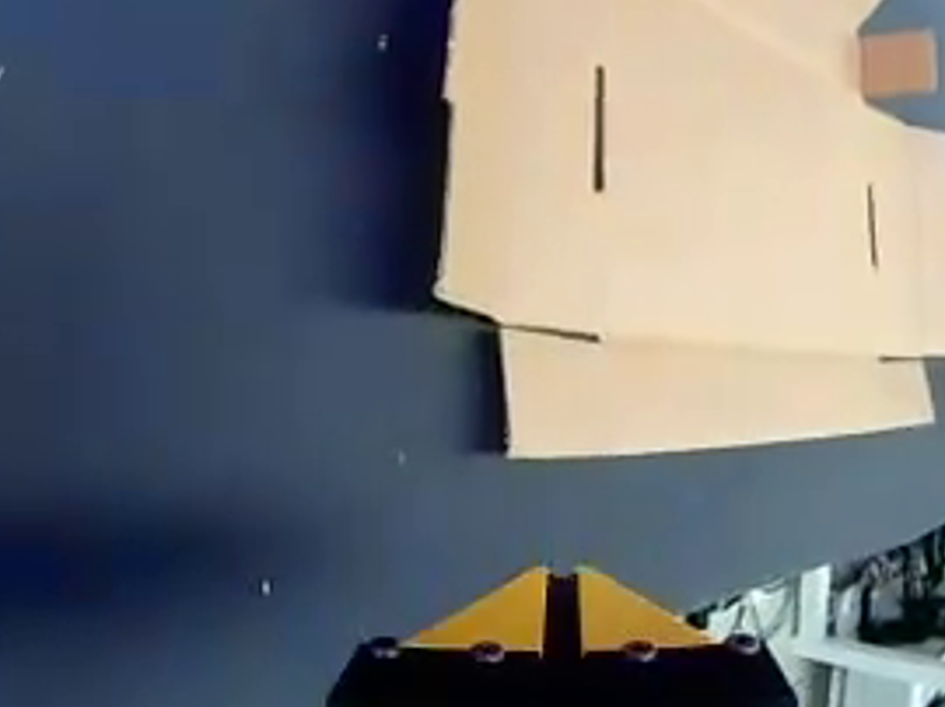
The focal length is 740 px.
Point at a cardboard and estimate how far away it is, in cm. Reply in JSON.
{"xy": [579, 393], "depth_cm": 22.3}
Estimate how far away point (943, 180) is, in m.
0.397
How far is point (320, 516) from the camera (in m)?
0.171
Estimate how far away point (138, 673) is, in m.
0.135
